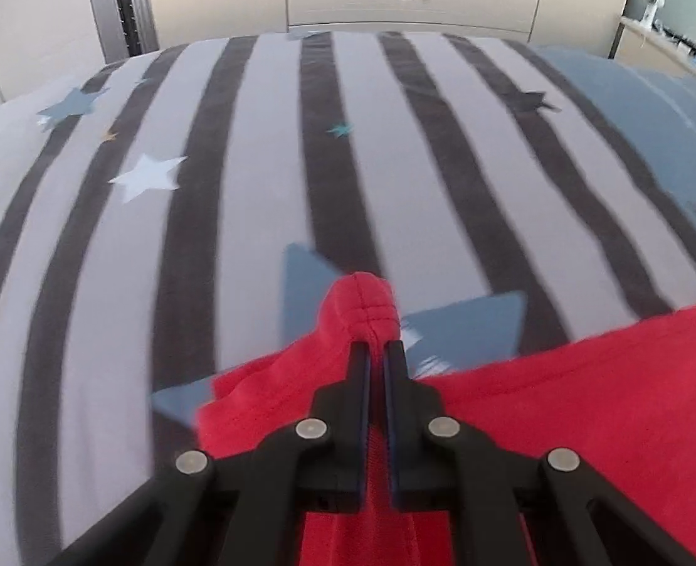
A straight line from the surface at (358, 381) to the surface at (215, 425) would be 7.6 centimeters long.
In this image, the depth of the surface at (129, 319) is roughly 18.2 centimeters.
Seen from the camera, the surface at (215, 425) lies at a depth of 14.4 centimeters.
